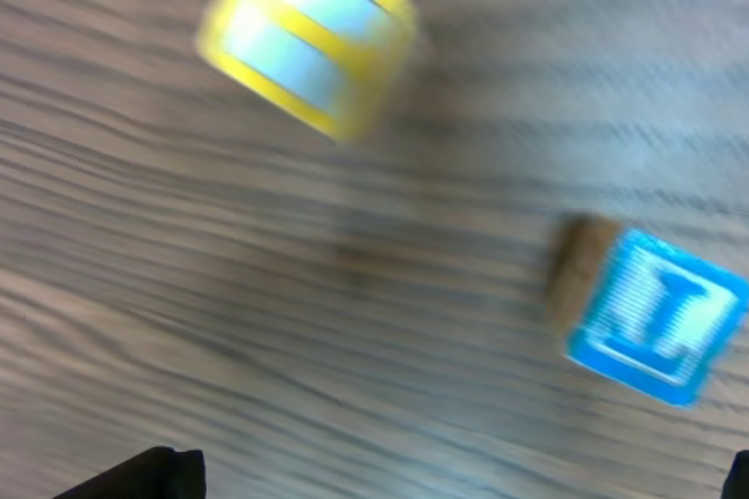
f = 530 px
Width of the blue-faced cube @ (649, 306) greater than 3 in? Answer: no
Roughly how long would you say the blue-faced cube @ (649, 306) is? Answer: Probably 1.7 in.
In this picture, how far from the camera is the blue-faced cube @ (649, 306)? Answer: That's 4.2 in.
